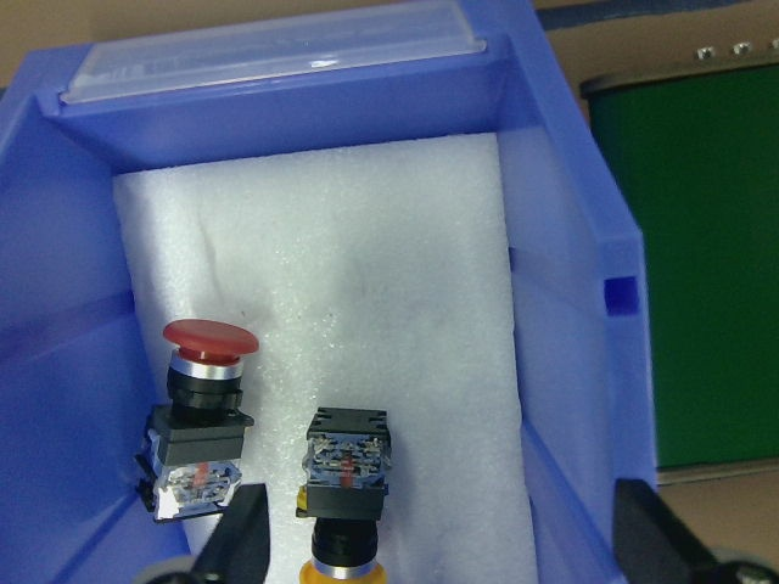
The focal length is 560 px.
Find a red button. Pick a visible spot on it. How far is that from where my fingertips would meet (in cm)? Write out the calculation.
Where the fingertips would meet: pixel (436, 496), depth ≈ 16.0 cm
Red button: pixel (207, 341), depth ≈ 21.8 cm
Forward = object depth − fingertip depth = 21.8 − 16.0 = 5.8 cm
Right of the fingertips ≈ -8.4 cm
Down from the fingertips ≈ -3.9 cm
Straight-line distance = √(forward² + right² + down²) = √(5.8² + (-8.4)² + (-3.9)²) = 10.9 cm
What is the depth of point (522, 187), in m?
0.207
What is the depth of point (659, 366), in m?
0.215
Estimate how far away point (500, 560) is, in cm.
26.9
